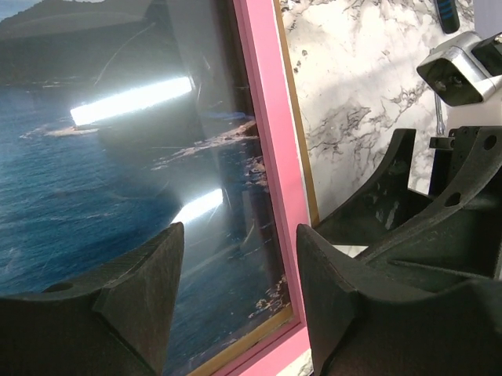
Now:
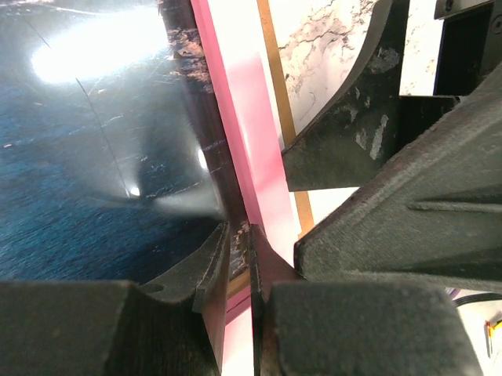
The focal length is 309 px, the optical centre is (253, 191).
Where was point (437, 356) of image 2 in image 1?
on the gripper
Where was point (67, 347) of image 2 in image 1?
on the gripper
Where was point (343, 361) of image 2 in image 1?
on the gripper
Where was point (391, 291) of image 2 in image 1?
on the gripper
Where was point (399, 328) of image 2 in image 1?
on the gripper
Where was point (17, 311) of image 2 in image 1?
on the gripper
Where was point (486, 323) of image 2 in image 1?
out of view
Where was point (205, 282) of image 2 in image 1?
on the gripper
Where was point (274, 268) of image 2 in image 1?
on the gripper
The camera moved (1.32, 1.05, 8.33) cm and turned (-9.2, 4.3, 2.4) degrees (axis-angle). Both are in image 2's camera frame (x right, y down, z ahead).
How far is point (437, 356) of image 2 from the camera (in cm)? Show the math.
Match in image 1: it moves with the camera, so can't triangulate
Depth ≈ 2.9 cm
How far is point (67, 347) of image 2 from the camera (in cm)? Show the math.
Match in image 1: it moves with the camera, so can't triangulate
Depth ≈ 3.0 cm
